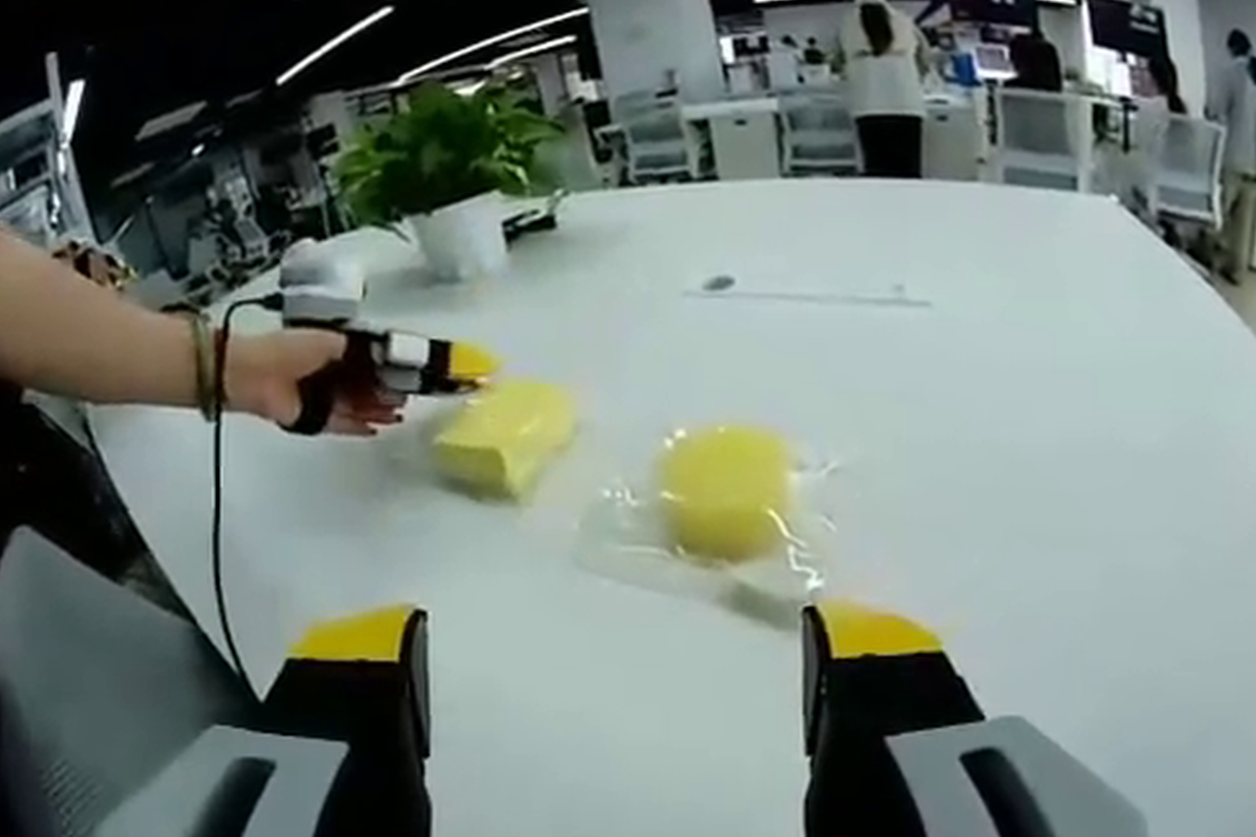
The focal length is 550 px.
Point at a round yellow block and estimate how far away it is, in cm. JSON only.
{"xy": [728, 491], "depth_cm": 28.8}
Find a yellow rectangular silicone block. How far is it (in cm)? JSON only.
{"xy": [508, 436], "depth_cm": 37.3}
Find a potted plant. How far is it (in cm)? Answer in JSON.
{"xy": [459, 190], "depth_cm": 78.8}
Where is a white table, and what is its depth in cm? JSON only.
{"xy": [1026, 410], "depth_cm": 32.4}
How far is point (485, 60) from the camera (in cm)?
531.5
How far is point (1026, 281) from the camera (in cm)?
48.9
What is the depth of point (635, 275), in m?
0.714
